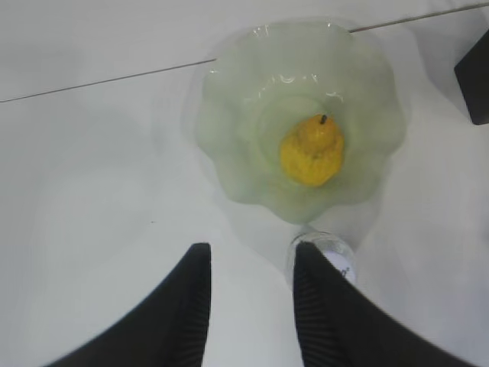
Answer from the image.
Query: gripper has to go right for the pear seen at 312,150?
Result: Yep
